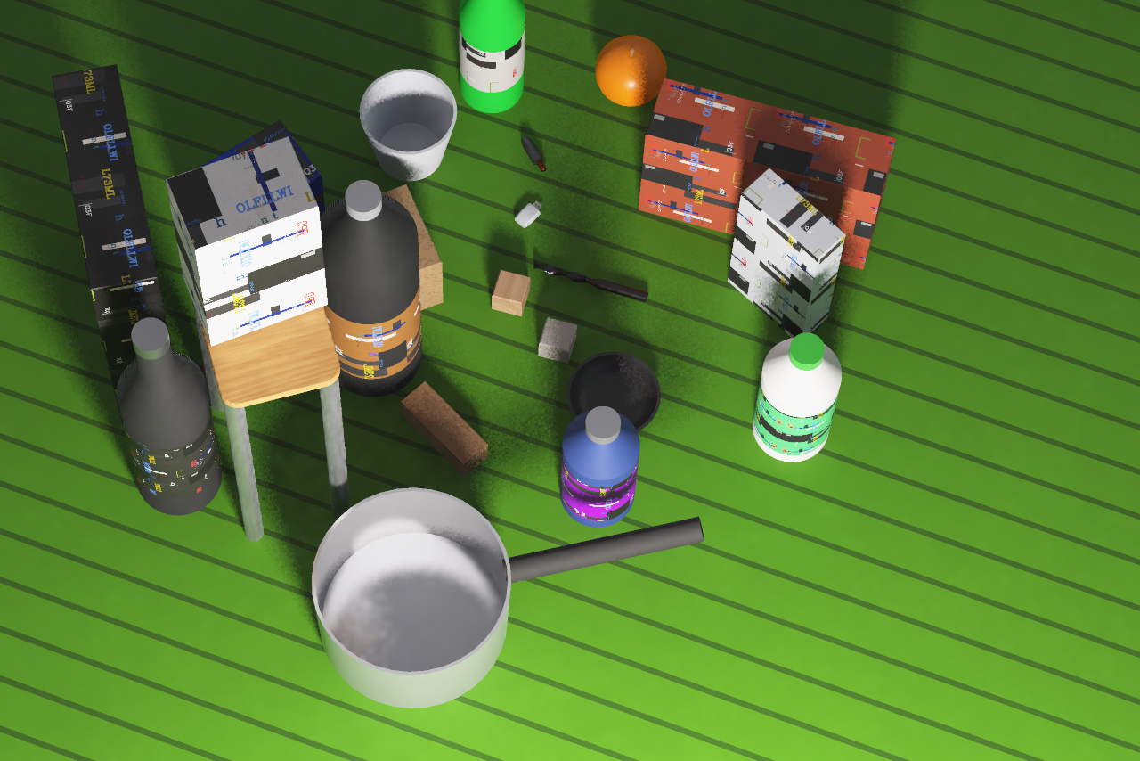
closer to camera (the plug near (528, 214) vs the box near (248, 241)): the box
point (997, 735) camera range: 3.0 metres
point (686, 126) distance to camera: 3.0 metres
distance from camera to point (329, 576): 3.0 metres
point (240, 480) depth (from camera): 2.9 metres
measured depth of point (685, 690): 3.0 metres
